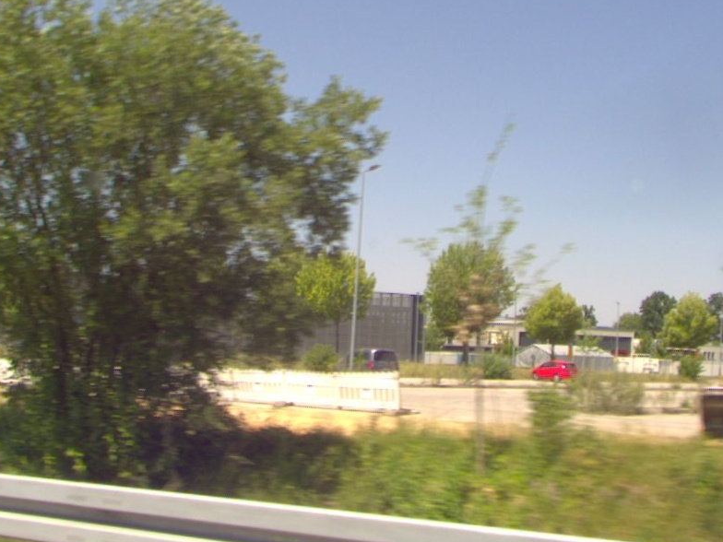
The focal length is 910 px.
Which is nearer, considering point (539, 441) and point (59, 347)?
point (539, 441)

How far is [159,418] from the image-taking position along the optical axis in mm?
13272

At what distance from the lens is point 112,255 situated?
13070 mm

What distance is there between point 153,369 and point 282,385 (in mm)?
15654

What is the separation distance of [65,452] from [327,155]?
232 inches

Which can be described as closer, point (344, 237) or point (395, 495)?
point (395, 495)

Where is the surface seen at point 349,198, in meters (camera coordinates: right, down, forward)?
(-0.21, -1.06, 14.09)

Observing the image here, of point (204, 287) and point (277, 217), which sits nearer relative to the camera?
point (277, 217)

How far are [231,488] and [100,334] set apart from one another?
121 inches

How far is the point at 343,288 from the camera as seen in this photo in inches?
2862

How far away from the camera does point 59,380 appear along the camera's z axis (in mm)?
13882

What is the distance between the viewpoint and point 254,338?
13.2 metres

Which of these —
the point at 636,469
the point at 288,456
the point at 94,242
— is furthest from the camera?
the point at 288,456

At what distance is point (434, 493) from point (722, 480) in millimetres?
3502

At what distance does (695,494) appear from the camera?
11066 millimetres

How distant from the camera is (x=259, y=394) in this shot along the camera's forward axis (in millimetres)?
29170

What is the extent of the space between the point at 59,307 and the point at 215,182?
428 cm

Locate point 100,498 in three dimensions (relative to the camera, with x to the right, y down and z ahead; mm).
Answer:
(-3964, 3321, 13360)

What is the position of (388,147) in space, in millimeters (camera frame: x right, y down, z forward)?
(416, -1909, 14822)

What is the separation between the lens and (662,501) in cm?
1130

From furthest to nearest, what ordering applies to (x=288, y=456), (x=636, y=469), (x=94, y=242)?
(x=288, y=456)
(x=94, y=242)
(x=636, y=469)

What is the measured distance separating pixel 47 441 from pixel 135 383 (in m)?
1.84

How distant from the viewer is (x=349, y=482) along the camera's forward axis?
12760 mm
